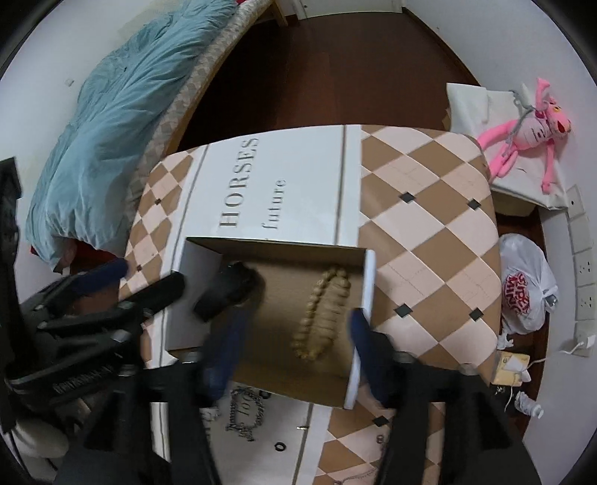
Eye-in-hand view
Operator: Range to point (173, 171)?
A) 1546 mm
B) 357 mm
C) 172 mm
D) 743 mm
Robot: B)
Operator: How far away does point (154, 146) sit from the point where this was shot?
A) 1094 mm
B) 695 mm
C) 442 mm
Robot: C)
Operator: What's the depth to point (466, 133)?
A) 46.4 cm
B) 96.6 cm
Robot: A)
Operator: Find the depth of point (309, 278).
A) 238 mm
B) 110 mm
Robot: A)
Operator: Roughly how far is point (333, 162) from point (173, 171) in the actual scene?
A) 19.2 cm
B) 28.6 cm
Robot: B)
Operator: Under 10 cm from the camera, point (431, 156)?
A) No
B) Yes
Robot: A)
